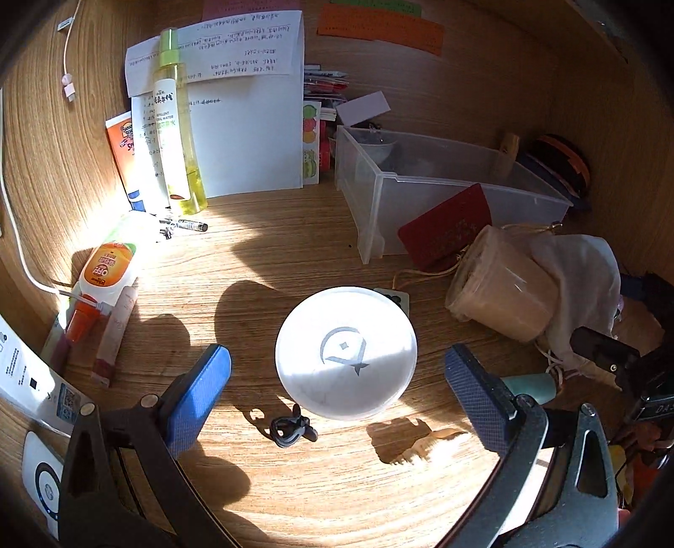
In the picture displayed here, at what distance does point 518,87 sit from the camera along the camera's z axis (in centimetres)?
32.2

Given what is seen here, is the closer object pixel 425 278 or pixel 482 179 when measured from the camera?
pixel 425 278

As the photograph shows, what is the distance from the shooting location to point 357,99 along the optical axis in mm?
290

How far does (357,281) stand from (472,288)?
0.087 meters

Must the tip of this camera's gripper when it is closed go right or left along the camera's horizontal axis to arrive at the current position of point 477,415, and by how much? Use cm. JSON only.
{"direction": "right", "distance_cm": 4.9}

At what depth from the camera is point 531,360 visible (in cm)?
14.3

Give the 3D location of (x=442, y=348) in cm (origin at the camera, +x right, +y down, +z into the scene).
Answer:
(7.0, 5.0, 15.4)

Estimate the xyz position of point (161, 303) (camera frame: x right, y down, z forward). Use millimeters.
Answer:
(-135, 24, 166)

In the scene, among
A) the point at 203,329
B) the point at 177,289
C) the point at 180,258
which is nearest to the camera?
the point at 203,329

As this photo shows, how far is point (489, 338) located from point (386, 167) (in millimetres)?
261

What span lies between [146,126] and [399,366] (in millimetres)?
343

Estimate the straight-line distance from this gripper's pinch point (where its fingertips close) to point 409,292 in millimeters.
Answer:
83

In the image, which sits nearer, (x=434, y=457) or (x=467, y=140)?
(x=434, y=457)

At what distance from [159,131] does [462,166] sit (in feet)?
1.270

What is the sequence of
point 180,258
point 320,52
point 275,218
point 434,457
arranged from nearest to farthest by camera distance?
point 434,457 → point 180,258 → point 275,218 → point 320,52

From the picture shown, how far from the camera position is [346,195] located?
261mm

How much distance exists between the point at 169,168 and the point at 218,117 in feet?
0.258

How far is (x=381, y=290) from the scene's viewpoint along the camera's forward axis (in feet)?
0.552

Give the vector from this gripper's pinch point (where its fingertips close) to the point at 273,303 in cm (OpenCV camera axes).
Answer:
(-4.4, -1.3, 4.5)

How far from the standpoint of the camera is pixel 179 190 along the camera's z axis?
237 mm

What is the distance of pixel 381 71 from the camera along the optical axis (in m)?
0.315

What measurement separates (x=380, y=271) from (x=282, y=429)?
0.139m

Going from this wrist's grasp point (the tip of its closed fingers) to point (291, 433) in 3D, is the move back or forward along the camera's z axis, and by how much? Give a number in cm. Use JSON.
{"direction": "back", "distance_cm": 3.1}

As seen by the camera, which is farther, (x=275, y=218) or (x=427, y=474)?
(x=275, y=218)

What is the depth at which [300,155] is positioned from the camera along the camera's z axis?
0.282 metres

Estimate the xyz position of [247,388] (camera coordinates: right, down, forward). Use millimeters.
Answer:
(-50, 65, 129)

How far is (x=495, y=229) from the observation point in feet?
0.461
